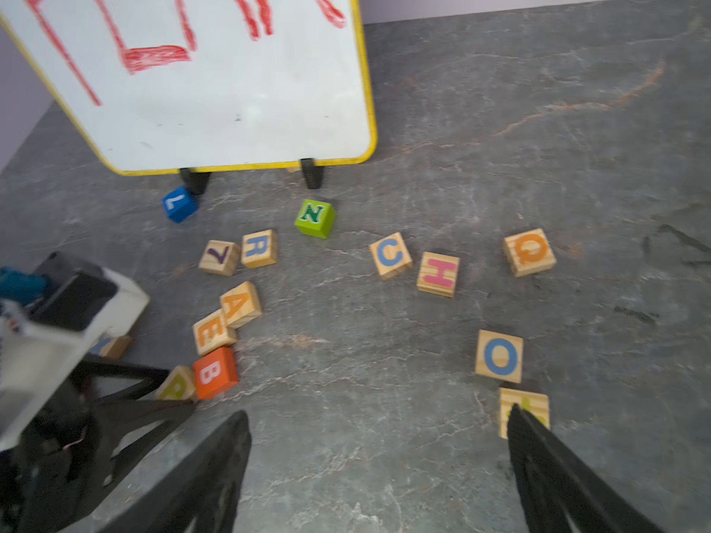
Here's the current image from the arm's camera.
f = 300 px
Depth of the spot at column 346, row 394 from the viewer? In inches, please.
roughly 9.6 inches
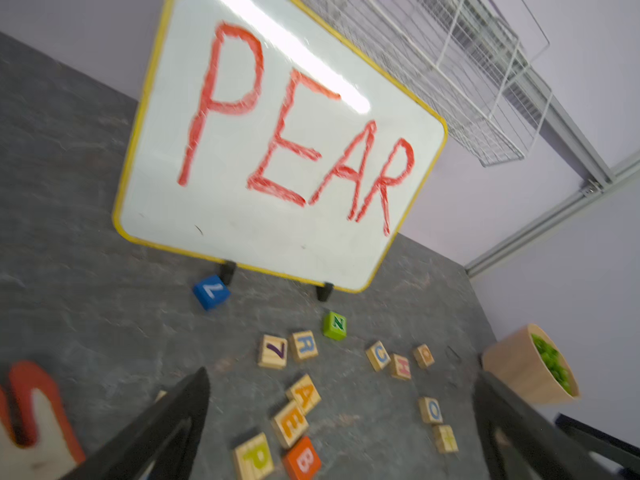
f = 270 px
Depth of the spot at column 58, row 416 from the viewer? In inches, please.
roughly 8.1 inches
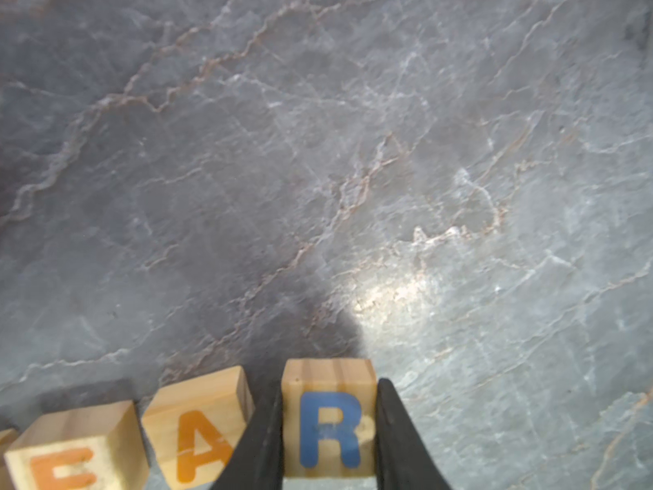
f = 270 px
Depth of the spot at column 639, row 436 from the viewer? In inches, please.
roughly 5.7 inches
